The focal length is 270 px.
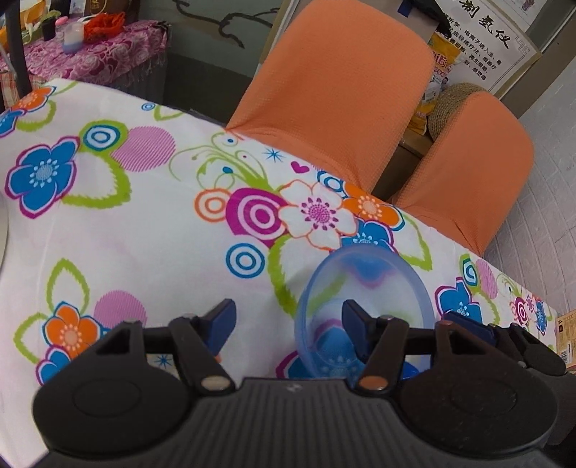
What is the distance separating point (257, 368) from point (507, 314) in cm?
33.7

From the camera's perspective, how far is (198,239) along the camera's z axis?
0.177m

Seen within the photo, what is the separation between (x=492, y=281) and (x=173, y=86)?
148.6 cm

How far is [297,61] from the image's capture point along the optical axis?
0.518m

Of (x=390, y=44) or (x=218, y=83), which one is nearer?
(x=390, y=44)

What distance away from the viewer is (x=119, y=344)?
7.5 cm

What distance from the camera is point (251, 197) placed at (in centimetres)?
20.9

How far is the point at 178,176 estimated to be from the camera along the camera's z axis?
0.645ft

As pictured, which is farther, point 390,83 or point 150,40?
point 150,40

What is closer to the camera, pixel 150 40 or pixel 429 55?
pixel 429 55

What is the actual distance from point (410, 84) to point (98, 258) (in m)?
0.629

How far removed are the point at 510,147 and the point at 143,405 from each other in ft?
2.874

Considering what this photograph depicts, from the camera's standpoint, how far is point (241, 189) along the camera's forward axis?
209 millimetres

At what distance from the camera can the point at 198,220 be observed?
18.4 centimetres

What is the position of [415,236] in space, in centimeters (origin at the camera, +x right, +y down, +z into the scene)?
(13.2, 0.2, 25.8)

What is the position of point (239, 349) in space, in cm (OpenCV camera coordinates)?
(-3.0, 6.9, 15.0)

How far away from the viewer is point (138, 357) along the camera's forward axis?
0.064 m

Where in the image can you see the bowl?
(363, 306)

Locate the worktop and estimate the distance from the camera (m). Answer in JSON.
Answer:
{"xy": [143, 230], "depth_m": 0.165}
